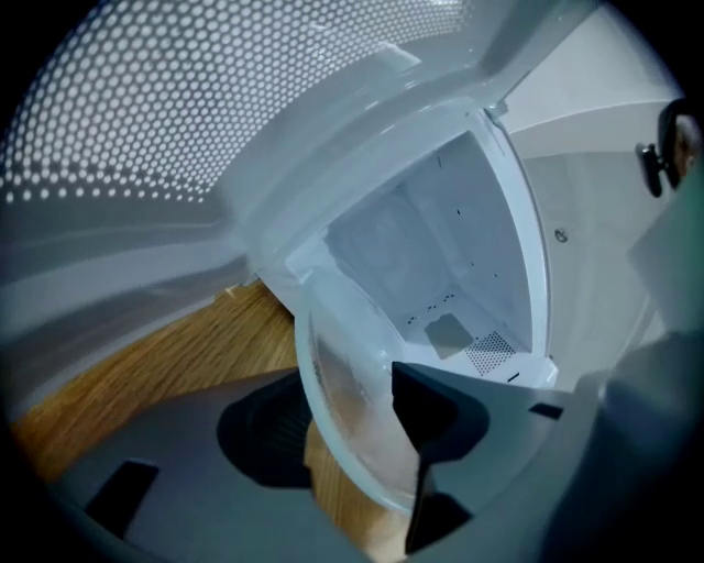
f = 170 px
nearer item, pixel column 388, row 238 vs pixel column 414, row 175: Pixel column 414, row 175
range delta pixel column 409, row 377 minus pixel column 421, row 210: -0.234 meters
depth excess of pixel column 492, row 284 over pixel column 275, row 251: 0.116 meters
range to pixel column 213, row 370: 0.074 meters
